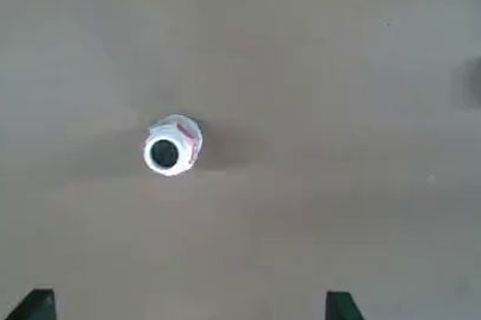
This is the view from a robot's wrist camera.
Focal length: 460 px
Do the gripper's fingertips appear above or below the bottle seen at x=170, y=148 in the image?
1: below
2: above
1

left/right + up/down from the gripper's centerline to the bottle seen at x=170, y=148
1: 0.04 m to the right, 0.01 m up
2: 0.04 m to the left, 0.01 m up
2

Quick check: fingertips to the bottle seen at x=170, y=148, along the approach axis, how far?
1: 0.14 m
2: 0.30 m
2

